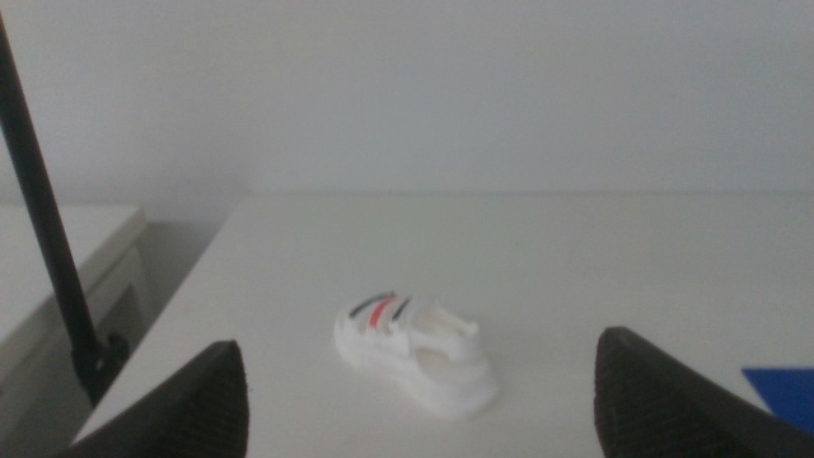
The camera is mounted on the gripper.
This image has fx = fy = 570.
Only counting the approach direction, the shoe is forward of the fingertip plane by 20.6 cm.
